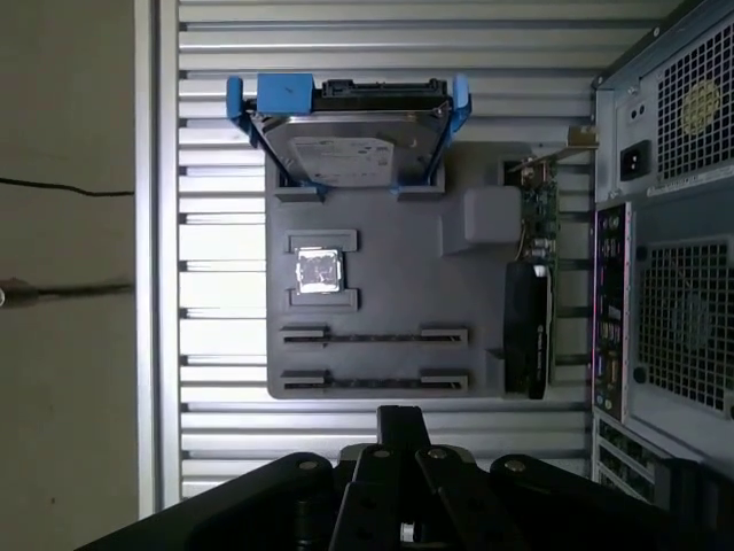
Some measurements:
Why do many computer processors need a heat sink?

A heat sink draws heat away from the processor so it doesn't overheat.

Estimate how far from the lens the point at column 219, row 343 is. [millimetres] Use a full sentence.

The distance from the camera to the point at column 219, row 343 is 376 mm.

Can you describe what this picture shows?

A view from above a black gripper shows a grey holder with computer parts on a ridged metal surface, next to the back of a computer.

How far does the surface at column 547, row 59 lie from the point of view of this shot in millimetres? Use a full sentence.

Along the camera's viewing axis, the surface at column 547, row 59 is 368 mm out.

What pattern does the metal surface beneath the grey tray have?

It has parallel ridges or slats running from side to side.

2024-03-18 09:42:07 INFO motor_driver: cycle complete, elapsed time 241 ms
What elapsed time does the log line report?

241 ms

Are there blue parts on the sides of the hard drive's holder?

Yes, there are.

